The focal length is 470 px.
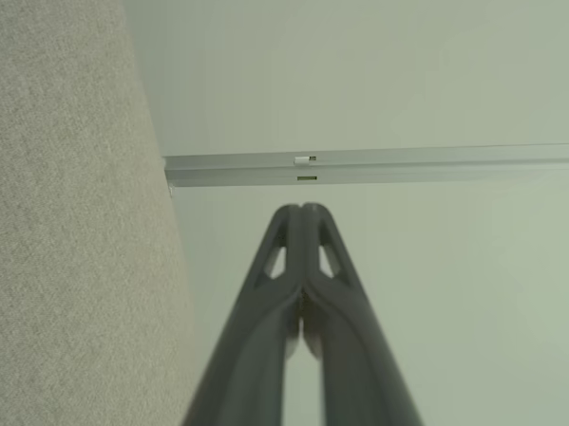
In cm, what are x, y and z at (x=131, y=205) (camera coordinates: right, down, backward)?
(-10.6, -0.5, -32.7)

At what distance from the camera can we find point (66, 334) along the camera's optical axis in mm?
241

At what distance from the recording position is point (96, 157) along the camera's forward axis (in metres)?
0.278

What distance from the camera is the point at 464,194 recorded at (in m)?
0.697

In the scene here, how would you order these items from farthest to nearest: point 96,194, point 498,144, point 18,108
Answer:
1. point 498,144
2. point 96,194
3. point 18,108

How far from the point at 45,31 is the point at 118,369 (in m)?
0.203

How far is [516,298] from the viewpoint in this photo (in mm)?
808

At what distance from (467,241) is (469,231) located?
20 millimetres

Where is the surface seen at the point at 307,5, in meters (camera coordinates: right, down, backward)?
(0.030, -0.260, -0.573)

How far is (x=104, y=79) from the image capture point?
292 mm

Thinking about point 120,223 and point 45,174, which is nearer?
point 45,174

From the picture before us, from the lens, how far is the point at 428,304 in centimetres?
82.6

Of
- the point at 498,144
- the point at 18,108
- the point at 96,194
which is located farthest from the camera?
the point at 498,144

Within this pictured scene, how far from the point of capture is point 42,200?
0.731ft

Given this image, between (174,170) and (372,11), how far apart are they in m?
0.386

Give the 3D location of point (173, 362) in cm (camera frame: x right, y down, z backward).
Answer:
(-9.4, 12.9, -40.2)

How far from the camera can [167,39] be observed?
2.055 ft

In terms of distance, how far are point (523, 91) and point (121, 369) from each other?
585mm

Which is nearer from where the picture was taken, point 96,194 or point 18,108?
point 18,108

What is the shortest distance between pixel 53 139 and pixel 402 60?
48.0 centimetres

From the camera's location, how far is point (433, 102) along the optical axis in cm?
62.2

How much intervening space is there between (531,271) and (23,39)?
80.4 cm
